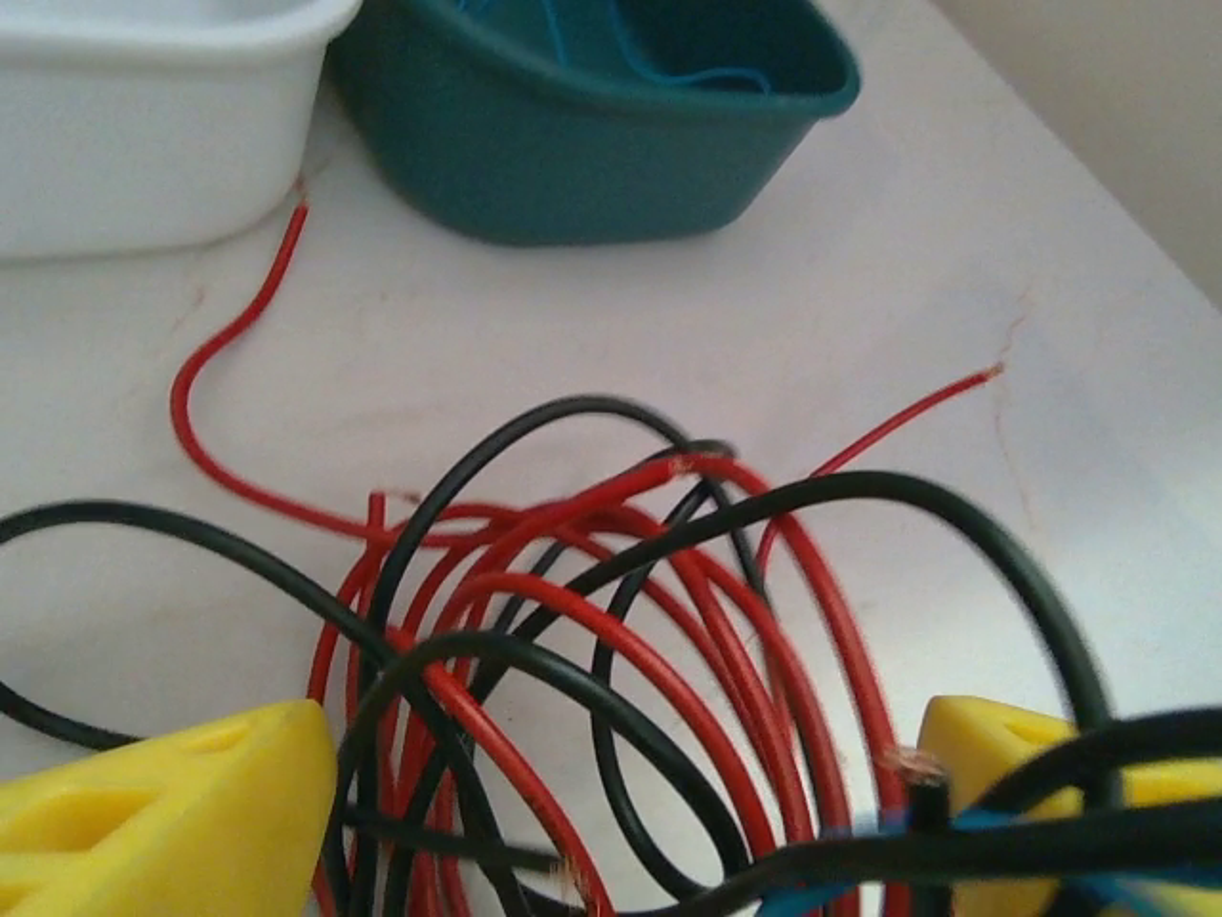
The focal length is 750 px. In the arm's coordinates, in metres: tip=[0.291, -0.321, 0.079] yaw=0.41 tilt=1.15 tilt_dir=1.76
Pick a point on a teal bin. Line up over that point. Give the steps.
Teal bin: pixel (537, 123)
Spot straight below the gripper: (483, 831)
Offset right in the image ≈ -0.017 m, ignoring height (the point only appears right of the landing spot because of the viewpoint)
Offset up in the image ≈ 0.148 m
Image right, in the arm's axes = (cos(yaw), sin(yaw)) = (cos(0.41), sin(0.41)) = (0.917, 0.399)
Image up, in the arm's axes = (-sin(yaw), cos(yaw)) = (-0.399, 0.917)
Move = offset right · image right + offset up · image up = -0.017 · (0.917, 0.399) + 0.148 · (-0.399, 0.917) = (-0.075, 0.129) m
Target = tip + move = (0.291, -0.321) + (-0.075, 0.129) = (0.216, -0.192) m
Distance to move = √((-0.075)² + 0.129²) = 0.149 m
Lined up already (within 0.02 m)? 0.149 ≥ 0.02, so no
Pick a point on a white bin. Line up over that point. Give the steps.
White bin: pixel (155, 115)
Spot straight below the gripper: (483, 831)
Offset right in the image ≈ -0.088 m
Offset up in the image ≈ 0.104 m
Image right, in the arm's axes = (cos(yaw), sin(yaw)) = (cos(0.41), sin(0.41)) = (0.917, 0.399)
Image up, in the arm's axes = (-sin(yaw), cos(yaw)) = (-0.399, 0.917)
Move = offset right · image right + offset up · image up = -0.088 · (0.917, 0.399) + 0.104 · (-0.399, 0.917) = (-0.122, 0.060) m
Target = tip + move = (0.291, -0.321) + (-0.122, 0.060) = (0.169, -0.261) m
Distance to move = √((-0.122)² + 0.060²) = 0.136 m
Lined up already (within 0.02 m)? 0.136 ≥ 0.02, so no
